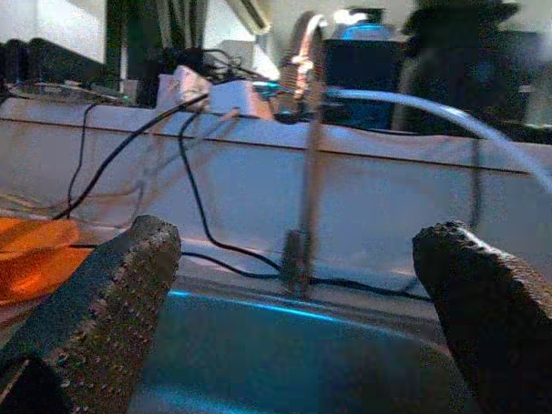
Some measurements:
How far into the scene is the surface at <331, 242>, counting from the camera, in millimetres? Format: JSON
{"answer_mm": 528}

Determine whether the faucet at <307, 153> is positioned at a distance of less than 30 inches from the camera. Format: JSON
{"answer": true}

